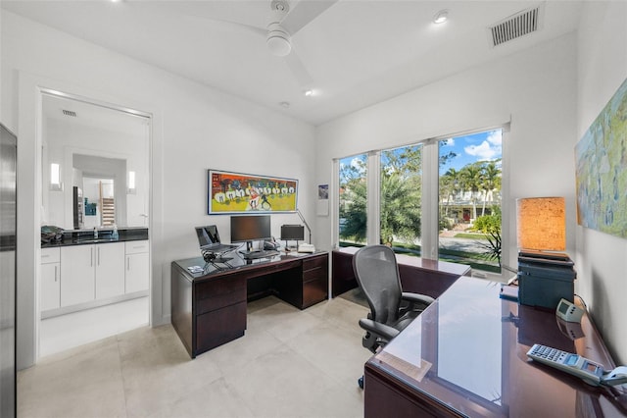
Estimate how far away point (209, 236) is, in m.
2.510
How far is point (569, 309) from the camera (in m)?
1.221
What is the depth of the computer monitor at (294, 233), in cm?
340.0
